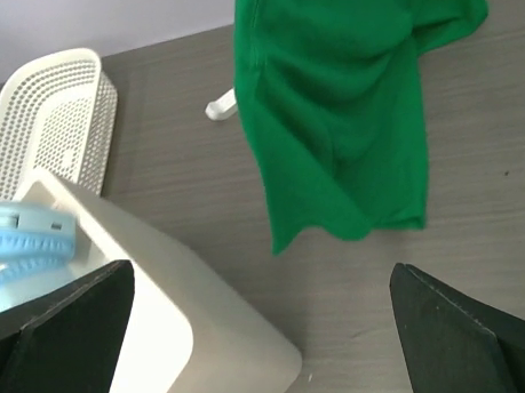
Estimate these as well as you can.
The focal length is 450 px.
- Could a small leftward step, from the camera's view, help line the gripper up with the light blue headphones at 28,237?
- Yes.
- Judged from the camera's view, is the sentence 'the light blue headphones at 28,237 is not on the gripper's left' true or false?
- False.
